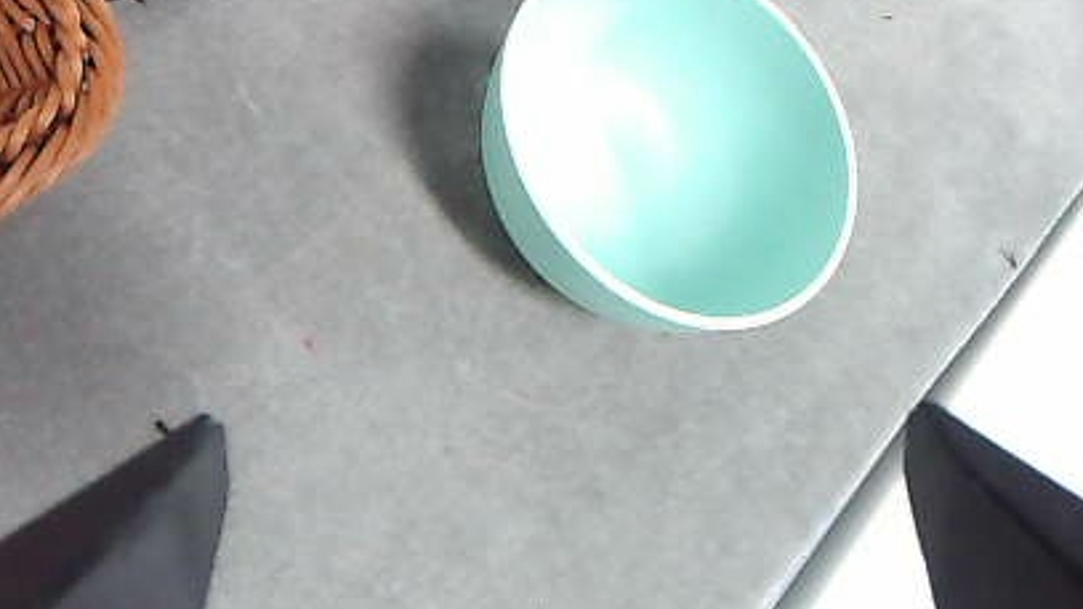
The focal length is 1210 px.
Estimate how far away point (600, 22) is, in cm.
39.5
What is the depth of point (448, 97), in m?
0.384
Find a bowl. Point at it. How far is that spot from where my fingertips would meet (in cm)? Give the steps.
Where the fingertips would meet: pixel (580, 443), depth ≈ 12.3 cm
Bowl: pixel (671, 136), depth ≈ 41.6 cm
Forward = object depth - fingertip depth = 41.6 - 12.3 = 29.3 cm
Right of the fingertips ≈ 3.4 cm
Down from the fingertips ≈ -3.5 cm
Distance = √(forward² + right² + down²) = √(29.3² + 3.4² + (-3.5)²) = 29.7 cm
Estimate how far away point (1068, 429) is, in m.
0.454
